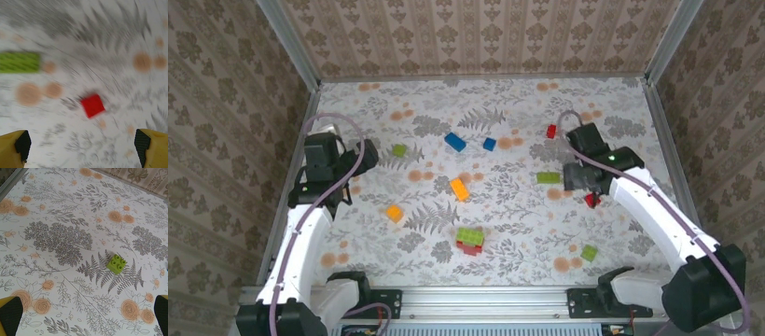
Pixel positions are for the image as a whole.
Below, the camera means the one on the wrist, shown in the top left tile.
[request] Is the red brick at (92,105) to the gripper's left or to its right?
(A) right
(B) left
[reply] A
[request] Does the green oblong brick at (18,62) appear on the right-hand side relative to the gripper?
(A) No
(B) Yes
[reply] A
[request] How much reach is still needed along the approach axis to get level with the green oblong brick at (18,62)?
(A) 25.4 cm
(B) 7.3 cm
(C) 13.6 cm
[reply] C
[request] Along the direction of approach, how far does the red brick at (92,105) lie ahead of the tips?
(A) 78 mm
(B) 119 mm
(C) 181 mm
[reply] B
